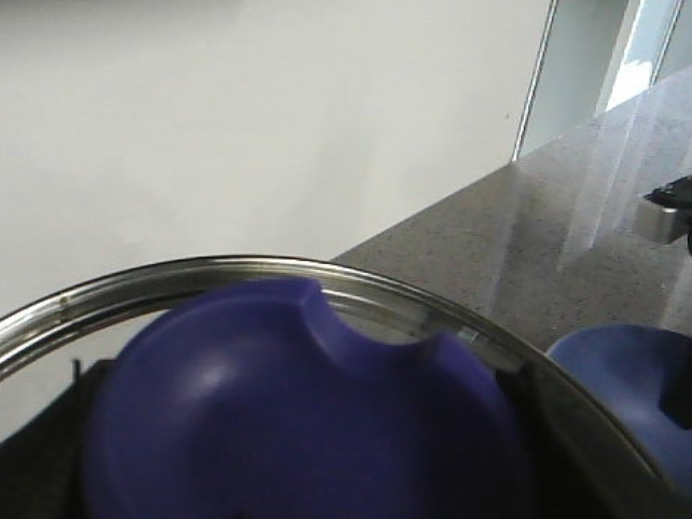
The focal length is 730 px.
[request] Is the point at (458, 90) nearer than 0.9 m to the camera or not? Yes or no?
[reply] Yes
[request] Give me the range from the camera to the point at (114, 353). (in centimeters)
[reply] ~18.7 cm
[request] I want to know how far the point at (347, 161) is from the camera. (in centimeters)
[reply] ~57.5 cm
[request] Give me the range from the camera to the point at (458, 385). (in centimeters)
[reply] ~9.6 cm
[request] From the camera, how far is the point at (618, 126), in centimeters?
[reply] ~93.1 cm
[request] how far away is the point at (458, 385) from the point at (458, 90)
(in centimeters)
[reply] ~59.1 cm
